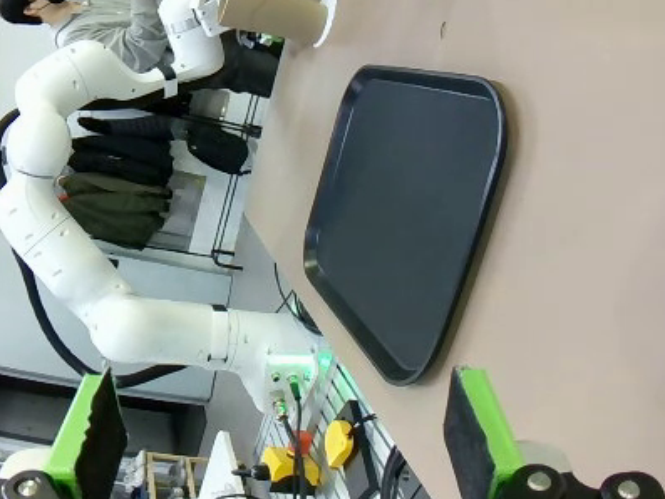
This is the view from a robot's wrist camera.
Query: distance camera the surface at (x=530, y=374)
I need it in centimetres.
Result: Depth: 37.9 cm.
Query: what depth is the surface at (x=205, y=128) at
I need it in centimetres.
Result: Depth: 418.7 cm.
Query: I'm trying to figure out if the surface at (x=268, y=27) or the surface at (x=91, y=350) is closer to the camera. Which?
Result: It looks like the surface at (x=268, y=27) is nearer.
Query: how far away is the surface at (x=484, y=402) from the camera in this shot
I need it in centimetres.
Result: Maybe 12.5 cm.
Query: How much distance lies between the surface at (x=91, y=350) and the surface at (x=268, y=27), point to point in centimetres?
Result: Around 408.2 cm, point to point.
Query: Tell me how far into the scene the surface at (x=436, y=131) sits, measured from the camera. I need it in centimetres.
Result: The surface at (x=436, y=131) sits about 53.7 cm away.
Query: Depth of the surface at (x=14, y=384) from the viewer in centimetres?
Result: Roughly 505.8 cm from the viewpoint.
